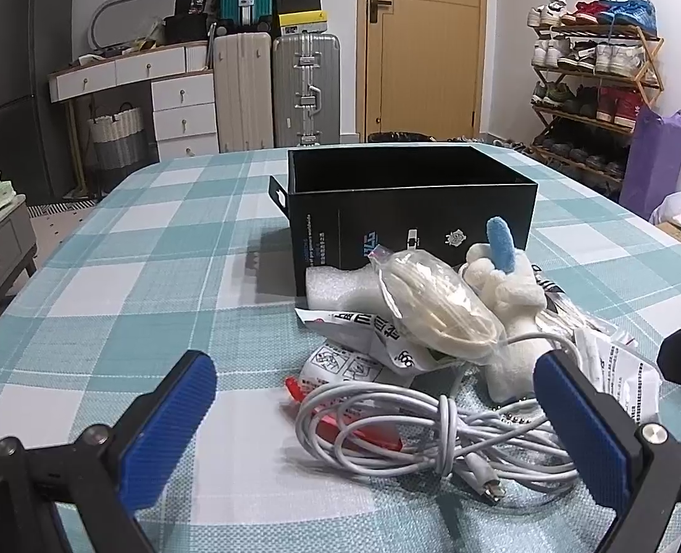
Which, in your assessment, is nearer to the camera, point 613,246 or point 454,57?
point 613,246

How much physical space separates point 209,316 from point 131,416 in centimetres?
17.1

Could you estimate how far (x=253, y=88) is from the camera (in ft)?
5.635

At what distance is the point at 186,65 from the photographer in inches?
63.00

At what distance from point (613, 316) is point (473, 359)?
0.160m

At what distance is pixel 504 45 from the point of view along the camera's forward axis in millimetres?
2074

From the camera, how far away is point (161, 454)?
0.255 ft

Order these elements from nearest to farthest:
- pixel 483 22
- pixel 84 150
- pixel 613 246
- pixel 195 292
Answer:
pixel 195 292 → pixel 613 246 → pixel 84 150 → pixel 483 22

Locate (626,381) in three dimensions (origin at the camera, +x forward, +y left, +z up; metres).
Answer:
(0.152, -0.147, -0.059)

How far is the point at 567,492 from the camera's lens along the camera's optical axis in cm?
12.5

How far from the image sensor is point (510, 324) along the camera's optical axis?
18.1 cm

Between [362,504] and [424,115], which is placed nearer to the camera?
[362,504]

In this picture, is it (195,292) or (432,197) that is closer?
(432,197)

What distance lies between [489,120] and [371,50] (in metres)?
1.032

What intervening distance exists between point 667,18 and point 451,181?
5.298 feet

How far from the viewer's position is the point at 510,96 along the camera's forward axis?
2166mm

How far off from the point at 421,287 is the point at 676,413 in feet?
0.570

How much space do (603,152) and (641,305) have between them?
154.2 cm

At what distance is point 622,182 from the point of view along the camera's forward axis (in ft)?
3.876

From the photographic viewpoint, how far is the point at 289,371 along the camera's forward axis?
0.202m

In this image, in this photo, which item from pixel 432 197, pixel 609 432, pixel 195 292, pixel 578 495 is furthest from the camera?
pixel 195 292

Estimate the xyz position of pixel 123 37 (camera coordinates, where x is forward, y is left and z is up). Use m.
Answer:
(1.670, 1.354, 1.371)

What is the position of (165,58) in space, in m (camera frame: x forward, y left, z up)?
(1.540, 0.920, 1.066)
